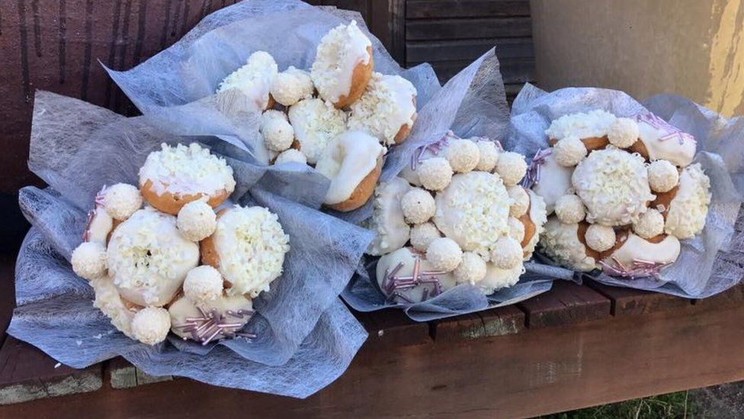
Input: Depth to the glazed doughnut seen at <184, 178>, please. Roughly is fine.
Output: About 34 inches
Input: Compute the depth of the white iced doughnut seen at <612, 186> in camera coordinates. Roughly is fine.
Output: About 38 inches
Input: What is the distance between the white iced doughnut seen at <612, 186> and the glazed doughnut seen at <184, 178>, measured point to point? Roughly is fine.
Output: About 16 inches
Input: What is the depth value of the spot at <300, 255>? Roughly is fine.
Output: About 35 inches
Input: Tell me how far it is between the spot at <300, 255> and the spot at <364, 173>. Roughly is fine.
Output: About 4 inches
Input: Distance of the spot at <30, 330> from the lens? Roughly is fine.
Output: About 35 inches
